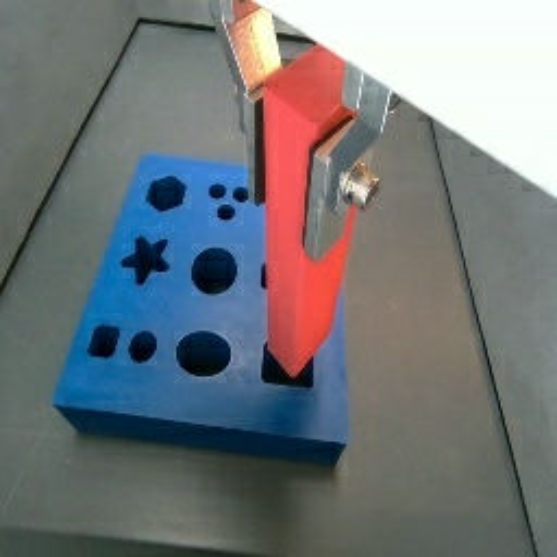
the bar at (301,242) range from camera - 15.7cm
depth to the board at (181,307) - 30.2cm
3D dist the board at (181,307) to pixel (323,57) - 21.2cm
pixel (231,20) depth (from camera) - 11.5cm
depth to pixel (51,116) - 44.4cm
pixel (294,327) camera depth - 20.0cm
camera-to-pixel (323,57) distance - 13.7cm
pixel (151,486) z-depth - 28.0cm
